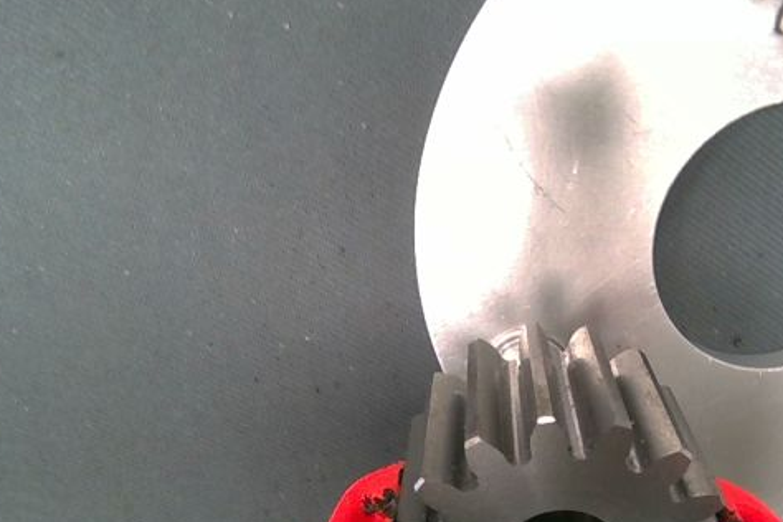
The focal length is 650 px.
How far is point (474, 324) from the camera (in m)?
0.124
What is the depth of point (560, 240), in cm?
11.9
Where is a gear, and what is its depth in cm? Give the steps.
Pixel: (560, 504)
Edges: (400, 505), (707, 480)
Apparent size = √((707 - 400)² + (505 - 480)²) = 308 px
Actual size ≈ 3.8 cm
Depth = focal length · actual size / apparent size = 650 · 3.8 / 308 = 8.0 cm
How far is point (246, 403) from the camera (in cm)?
13.4
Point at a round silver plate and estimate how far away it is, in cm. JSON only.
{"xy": [618, 50], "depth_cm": 10.8}
